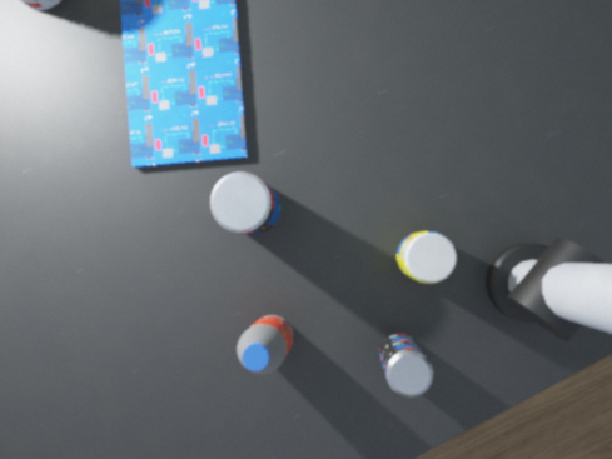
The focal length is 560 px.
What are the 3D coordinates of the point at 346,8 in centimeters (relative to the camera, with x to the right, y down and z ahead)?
(5.5, -30.5, 78.6)

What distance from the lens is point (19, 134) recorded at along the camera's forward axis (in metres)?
0.815

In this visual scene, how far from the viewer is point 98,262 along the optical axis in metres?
0.801

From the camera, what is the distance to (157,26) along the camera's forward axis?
792 millimetres

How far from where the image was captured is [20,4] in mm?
820

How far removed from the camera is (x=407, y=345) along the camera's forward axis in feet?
2.197

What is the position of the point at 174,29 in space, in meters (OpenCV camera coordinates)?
(-0.183, -0.279, 0.791)

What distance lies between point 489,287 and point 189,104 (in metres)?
0.477

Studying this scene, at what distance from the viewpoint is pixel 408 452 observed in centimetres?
76.2

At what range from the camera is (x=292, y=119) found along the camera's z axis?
2.581ft

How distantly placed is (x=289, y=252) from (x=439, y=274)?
0.216m

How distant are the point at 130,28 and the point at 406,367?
1.937 feet

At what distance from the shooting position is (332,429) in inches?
30.33

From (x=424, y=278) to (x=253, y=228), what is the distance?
0.214 m

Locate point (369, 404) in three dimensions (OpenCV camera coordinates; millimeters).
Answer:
(88, 243, 768)

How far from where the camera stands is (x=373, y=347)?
77.0cm

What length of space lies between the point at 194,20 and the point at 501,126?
1.462ft

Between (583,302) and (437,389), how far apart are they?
1.049 feet
